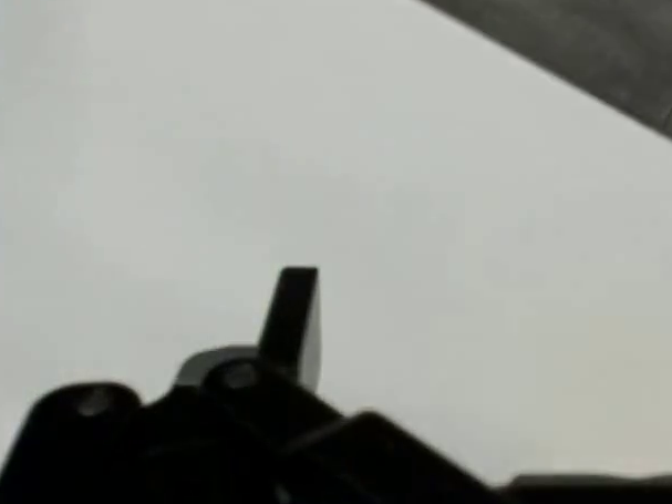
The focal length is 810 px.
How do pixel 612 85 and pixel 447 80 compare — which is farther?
pixel 612 85

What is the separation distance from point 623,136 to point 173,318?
28.3 centimetres

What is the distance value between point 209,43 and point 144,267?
0.142 m

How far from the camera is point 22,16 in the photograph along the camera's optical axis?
0.481m

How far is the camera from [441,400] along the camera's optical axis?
47.1cm

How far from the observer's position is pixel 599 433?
45.1cm

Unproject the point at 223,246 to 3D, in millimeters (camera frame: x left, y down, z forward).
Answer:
(66, -4, 484)

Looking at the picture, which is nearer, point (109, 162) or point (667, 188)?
point (667, 188)

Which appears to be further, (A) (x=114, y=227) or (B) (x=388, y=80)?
(A) (x=114, y=227)

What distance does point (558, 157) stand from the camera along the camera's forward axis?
0.420 metres

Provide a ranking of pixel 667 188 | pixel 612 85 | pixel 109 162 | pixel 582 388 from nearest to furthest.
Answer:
pixel 667 188, pixel 582 388, pixel 109 162, pixel 612 85

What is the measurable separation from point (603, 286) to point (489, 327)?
0.066 m

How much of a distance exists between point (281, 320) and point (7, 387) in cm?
47.2

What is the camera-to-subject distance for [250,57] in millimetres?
450

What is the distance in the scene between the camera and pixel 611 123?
0.409 metres

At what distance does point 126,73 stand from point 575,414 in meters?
0.321

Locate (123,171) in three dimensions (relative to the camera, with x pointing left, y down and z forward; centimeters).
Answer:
(12.6, -4.8, 48.9)

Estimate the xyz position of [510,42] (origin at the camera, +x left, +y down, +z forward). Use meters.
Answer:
(-0.281, -0.337, 1.281)

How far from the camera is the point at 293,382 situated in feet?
0.378

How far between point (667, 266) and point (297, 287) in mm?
328

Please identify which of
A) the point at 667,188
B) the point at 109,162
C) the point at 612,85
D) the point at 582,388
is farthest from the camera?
the point at 612,85

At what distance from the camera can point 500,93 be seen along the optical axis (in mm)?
420

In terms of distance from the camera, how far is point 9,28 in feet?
1.592
